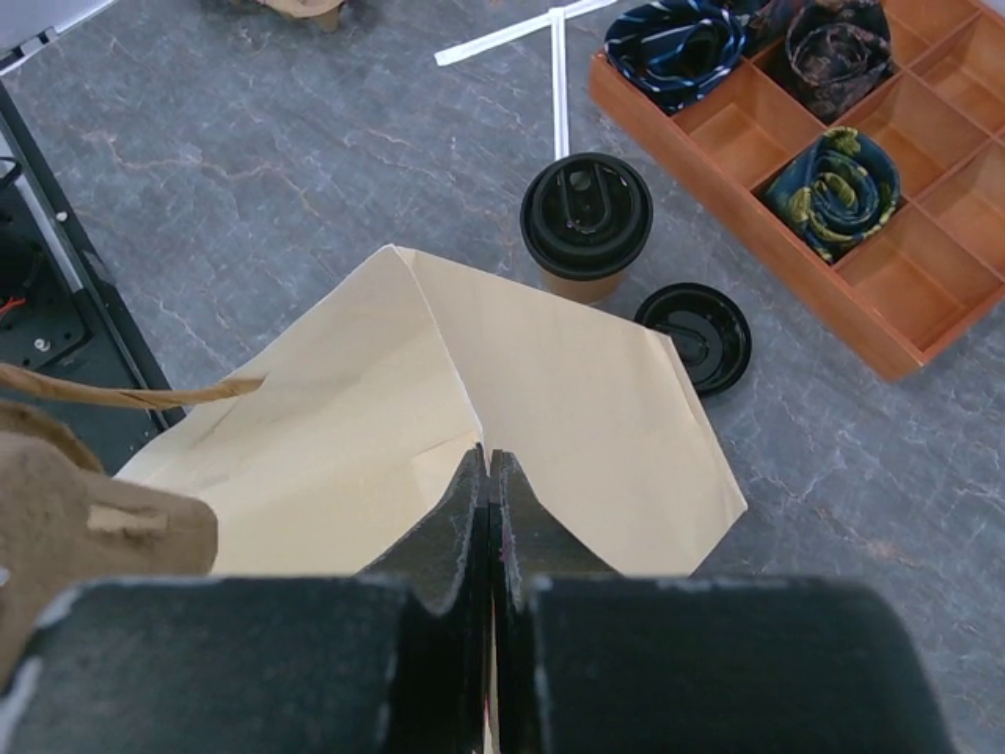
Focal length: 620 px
| gripper opening for the takeout coffee | 8.9 cm. |
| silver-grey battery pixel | Not in this picture. |
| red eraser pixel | Not visible. |
